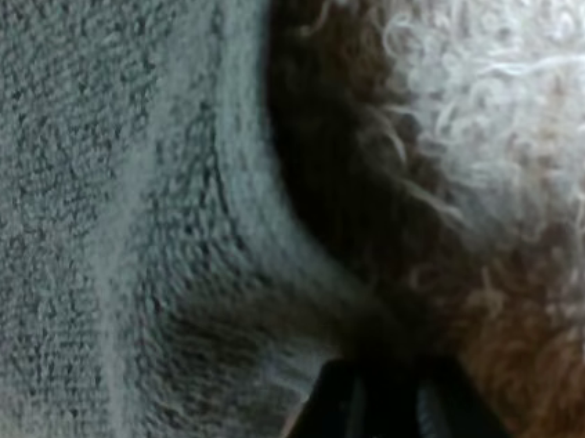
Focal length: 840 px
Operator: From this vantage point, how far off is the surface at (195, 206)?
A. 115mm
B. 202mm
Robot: A
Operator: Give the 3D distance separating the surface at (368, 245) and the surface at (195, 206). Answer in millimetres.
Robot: 25mm
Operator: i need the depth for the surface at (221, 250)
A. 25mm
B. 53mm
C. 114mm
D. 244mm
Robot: C
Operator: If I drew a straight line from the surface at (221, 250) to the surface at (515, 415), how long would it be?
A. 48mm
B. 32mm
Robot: A
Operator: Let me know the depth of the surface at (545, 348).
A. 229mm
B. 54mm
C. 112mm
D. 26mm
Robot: C
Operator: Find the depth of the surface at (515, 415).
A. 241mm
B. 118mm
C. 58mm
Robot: B
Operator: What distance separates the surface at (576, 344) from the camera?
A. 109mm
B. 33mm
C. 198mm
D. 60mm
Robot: A
